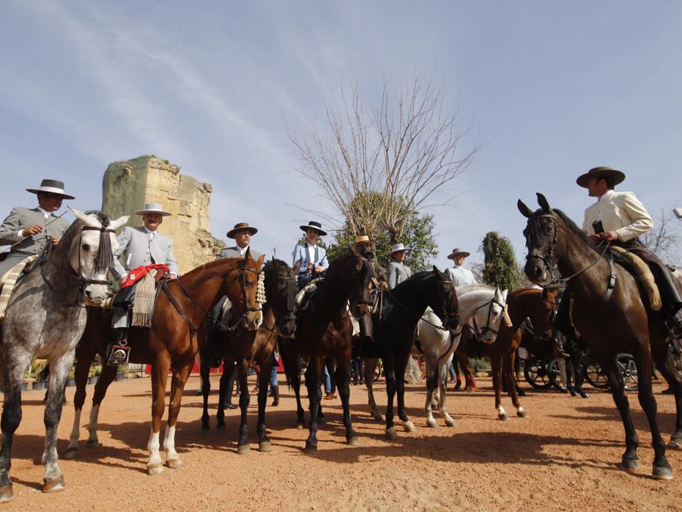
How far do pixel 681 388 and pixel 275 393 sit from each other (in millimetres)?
7153

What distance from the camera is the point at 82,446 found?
595 centimetres

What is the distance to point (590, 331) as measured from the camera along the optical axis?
15.9 ft

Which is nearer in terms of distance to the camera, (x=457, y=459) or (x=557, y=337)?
(x=457, y=459)

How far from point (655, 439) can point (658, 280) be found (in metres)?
1.75

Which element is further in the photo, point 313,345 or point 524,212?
point 313,345

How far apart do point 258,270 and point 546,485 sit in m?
3.64

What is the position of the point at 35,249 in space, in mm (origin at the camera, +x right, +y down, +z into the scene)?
(-3389, -76, 5020)

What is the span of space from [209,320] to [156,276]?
3.60 feet

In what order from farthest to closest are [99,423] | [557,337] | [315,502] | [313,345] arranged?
[557,337], [99,423], [313,345], [315,502]

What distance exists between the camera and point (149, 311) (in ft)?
16.8

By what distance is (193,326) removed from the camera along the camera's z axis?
536cm

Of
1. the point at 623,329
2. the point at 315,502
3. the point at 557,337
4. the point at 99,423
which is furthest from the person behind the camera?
the point at 557,337

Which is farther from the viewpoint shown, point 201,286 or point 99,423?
point 99,423

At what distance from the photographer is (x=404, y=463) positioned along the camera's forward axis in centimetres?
478

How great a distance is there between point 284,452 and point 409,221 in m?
21.0

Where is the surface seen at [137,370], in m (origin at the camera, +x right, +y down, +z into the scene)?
(-8.64, 4.86, 19.31)

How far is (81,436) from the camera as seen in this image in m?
6.61

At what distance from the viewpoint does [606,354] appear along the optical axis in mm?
4776

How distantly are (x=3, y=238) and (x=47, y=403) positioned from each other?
1.84m

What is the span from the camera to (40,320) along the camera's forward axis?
4170 millimetres

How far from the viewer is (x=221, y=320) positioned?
618cm

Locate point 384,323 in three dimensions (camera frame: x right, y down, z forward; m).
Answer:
(0.65, 1.00, 6.92)
